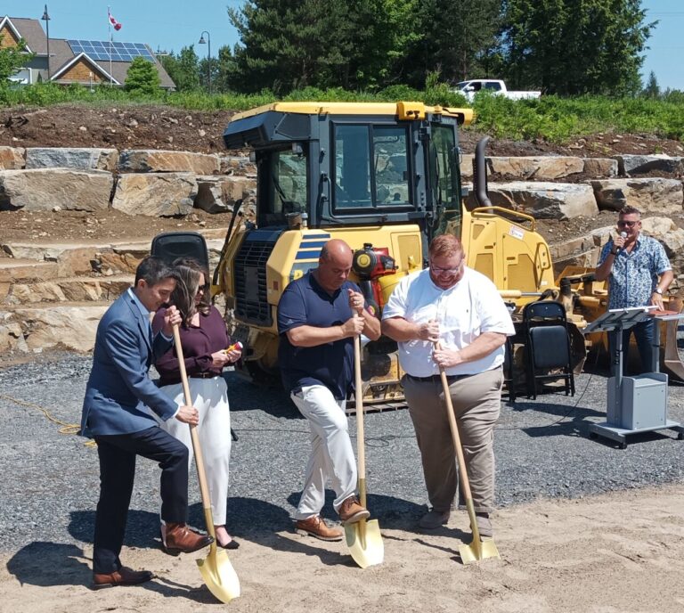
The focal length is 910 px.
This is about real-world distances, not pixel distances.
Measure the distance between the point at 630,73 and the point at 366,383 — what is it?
1409 inches

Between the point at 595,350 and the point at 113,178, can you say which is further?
the point at 113,178

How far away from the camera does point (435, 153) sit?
29.2 ft

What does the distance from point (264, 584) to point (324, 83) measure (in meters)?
27.8

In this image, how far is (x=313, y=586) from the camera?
4797 mm

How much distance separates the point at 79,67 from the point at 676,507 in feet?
197

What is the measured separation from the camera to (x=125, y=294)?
4777mm

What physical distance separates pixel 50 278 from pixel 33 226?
1.94 meters

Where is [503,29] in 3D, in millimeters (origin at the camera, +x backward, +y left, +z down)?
(-40219, -7149, -12230)

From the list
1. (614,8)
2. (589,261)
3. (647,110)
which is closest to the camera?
(589,261)

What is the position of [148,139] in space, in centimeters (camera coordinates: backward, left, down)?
(-1734, 369, -318)

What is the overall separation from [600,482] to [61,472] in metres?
3.99

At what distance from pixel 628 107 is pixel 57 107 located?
45.5 feet

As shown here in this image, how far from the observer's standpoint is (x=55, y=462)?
7.11 metres

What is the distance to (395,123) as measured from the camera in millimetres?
8664

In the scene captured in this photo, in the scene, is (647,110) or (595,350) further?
(647,110)

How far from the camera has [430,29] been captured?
3603cm

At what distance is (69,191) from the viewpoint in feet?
49.1

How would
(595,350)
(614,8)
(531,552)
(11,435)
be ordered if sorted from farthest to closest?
(614,8)
(595,350)
(11,435)
(531,552)

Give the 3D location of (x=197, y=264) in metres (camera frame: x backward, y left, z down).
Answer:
(-5.36, 0.85, -0.25)

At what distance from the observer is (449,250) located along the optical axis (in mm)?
5270

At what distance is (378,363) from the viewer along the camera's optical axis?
8.59 metres

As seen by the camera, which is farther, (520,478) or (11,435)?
(11,435)
